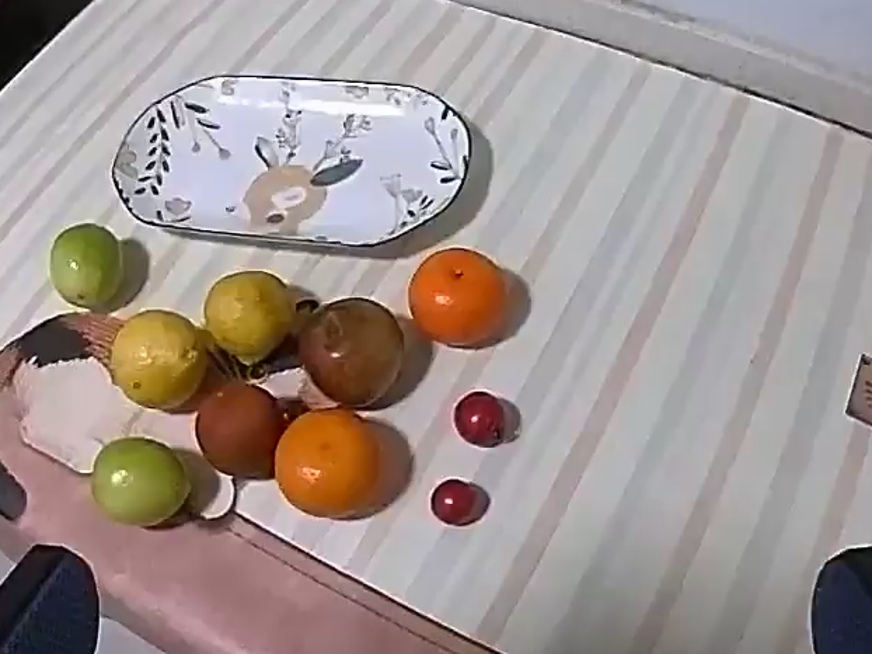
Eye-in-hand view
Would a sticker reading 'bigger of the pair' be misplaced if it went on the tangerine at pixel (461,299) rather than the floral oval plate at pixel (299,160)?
yes

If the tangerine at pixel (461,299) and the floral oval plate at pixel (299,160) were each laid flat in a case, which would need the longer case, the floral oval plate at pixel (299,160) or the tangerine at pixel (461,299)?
the floral oval plate

